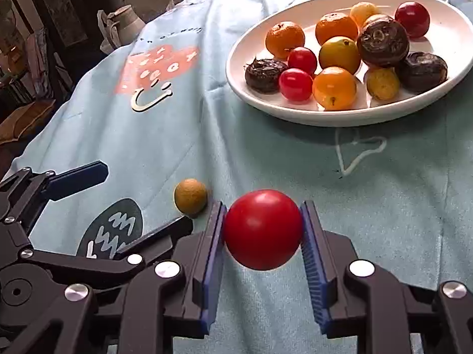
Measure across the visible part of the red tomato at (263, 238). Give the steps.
Actual size ≈ 3.1 cm
Endpoints: (263, 189), (263, 271)
Size in pixels = 271 - 189 = 82 px
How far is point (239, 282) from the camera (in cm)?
17.3
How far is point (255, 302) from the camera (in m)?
0.158
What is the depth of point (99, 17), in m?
1.178
